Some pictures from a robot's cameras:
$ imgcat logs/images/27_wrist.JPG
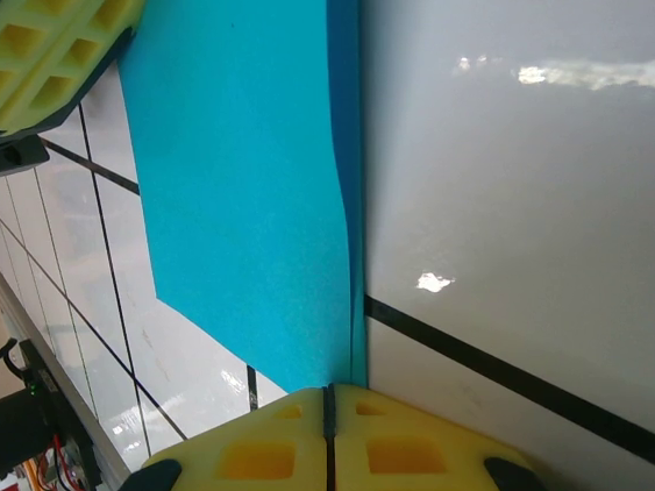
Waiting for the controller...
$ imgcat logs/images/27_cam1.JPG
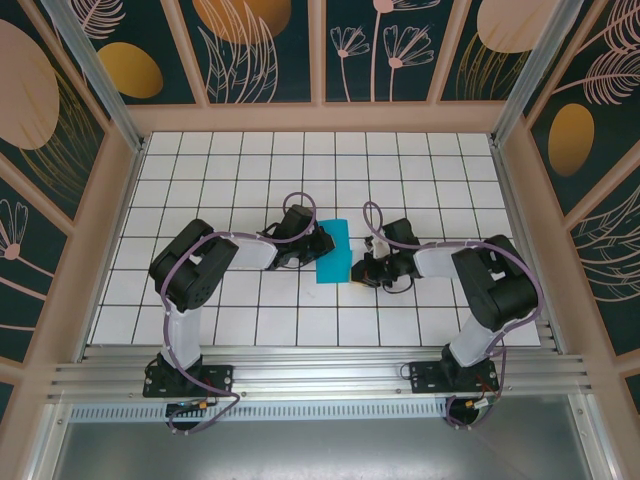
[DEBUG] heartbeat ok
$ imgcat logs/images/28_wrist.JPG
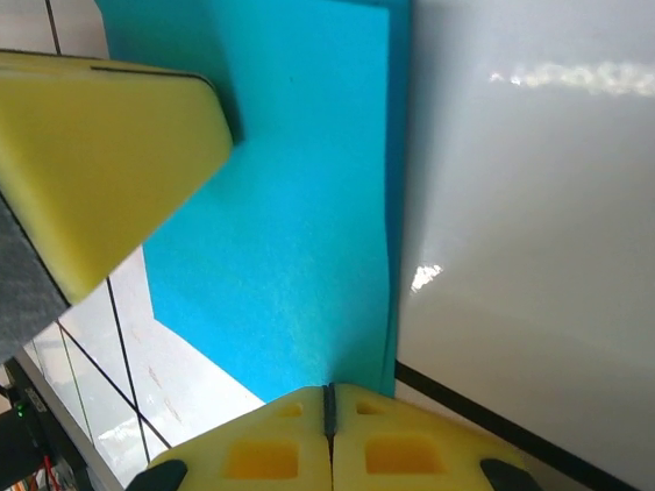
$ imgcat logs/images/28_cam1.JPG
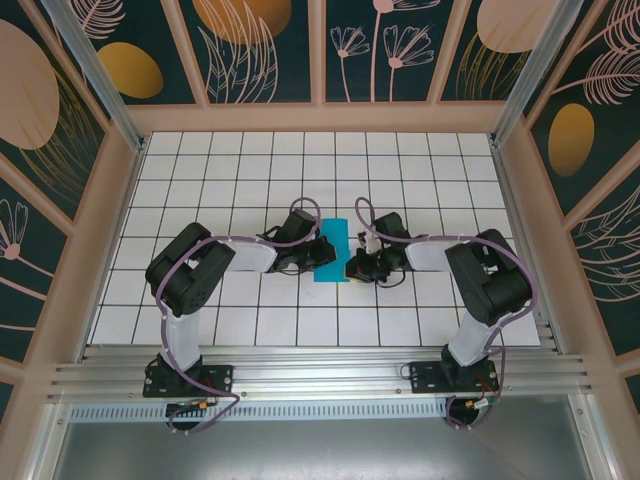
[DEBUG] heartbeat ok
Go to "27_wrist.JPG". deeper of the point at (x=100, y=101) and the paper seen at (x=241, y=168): the point at (x=100, y=101)
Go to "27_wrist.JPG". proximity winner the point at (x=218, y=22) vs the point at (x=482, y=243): the point at (x=482, y=243)
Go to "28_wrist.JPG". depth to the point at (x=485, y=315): 0.065m
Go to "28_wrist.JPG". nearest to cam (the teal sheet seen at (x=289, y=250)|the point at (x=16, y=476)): the teal sheet seen at (x=289, y=250)
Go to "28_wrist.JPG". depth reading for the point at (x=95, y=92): 0.067m
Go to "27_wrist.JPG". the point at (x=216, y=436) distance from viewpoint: 0.070m
